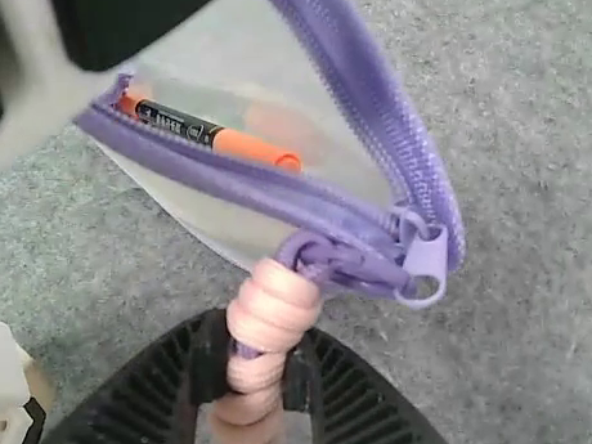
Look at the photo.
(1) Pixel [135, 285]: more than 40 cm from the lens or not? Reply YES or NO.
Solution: NO
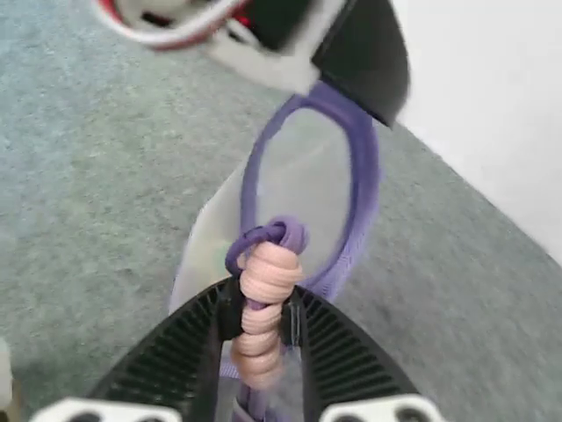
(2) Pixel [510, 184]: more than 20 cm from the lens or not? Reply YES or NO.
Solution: YES
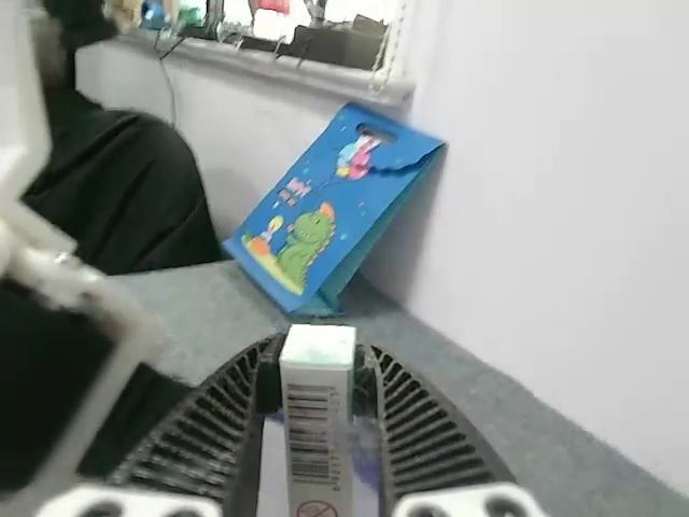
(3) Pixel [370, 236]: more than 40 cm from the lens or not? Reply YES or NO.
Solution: YES
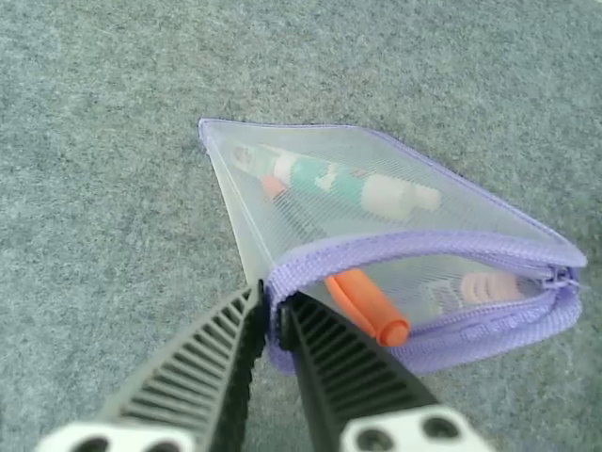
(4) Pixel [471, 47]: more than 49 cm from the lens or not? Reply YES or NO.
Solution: NO
